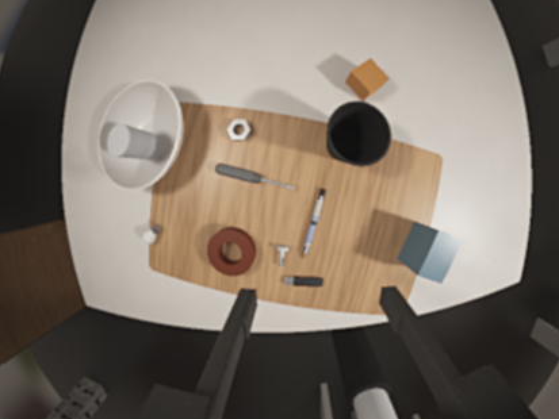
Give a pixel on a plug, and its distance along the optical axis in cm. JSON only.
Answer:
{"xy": [303, 281], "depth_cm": 30.5}

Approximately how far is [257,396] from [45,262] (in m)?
1.715

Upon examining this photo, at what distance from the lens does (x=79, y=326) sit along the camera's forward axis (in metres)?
1.367

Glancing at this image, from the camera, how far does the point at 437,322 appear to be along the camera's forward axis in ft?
3.706

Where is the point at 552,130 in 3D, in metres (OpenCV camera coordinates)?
(2.272, -0.651, 0.855)

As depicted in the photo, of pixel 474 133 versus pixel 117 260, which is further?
pixel 117 260

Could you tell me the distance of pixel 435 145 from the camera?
275 mm

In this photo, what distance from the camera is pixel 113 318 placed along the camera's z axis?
1.293 meters

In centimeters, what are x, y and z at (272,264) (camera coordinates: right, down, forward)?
(-1.0, 7.5, 31.3)

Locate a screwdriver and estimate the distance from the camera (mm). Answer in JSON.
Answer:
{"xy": [247, 176], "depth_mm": 285}

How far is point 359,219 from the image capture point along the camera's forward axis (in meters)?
0.297

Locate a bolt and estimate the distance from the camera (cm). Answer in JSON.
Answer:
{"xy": [282, 254], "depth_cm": 30.0}

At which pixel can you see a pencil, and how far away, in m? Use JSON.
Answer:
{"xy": [314, 222], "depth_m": 0.294}

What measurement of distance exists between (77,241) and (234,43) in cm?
45.7

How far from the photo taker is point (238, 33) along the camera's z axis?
0.273 m

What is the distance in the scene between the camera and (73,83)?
30.0 cm

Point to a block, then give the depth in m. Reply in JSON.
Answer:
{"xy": [428, 252], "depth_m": 0.232}

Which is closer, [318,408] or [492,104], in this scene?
[492,104]

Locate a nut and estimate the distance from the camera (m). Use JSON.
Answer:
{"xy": [233, 130], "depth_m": 0.285}

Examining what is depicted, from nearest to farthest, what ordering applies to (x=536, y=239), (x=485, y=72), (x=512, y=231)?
1. (x=485, y=72)
2. (x=512, y=231)
3. (x=536, y=239)

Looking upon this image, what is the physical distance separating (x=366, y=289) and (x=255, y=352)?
1215 millimetres

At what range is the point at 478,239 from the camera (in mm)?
287

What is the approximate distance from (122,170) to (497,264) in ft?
2.145
